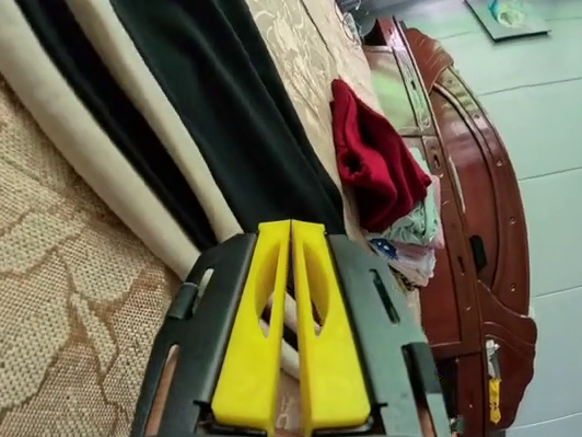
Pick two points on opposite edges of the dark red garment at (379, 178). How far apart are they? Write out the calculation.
True span ≈ 32.4 cm
Edge pixels: (331, 111), (405, 215)
Apparent span = √((405 - 331)² + (215 - 111)²) = 128 px
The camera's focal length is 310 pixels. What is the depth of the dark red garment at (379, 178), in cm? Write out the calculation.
Depth = focal length · true span / apparent span = 310 · 32.4 / 128 = 78.5 cm
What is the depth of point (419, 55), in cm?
179.5
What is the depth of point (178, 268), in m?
0.165
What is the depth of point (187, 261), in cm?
16.8
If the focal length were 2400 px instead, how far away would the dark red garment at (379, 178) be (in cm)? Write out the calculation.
Depth = focal length · true span / apparent span = 2400 · 32.4 / 128 = 607.5 cm
